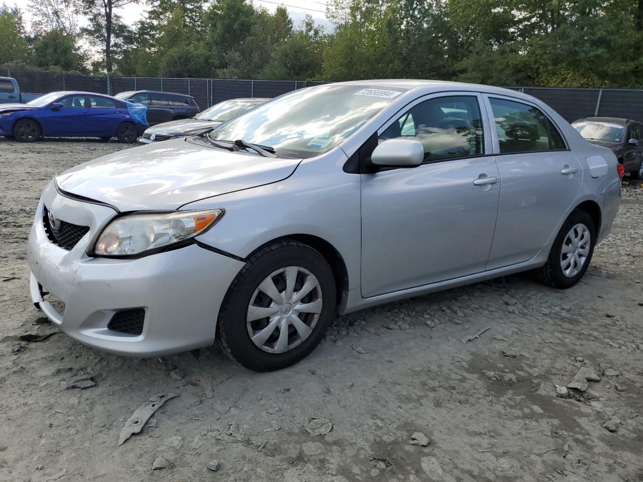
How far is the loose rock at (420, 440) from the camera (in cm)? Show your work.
Endpoints: (410, 441), (430, 441)
True size ≈ 9.4 cm
Size in pixels = 430 - 410 = 20 px
Focal length ≈ 560 px
Depth = focal length × true size / size in pixels = 560 × 9.4 / 20 = 263.2 cm
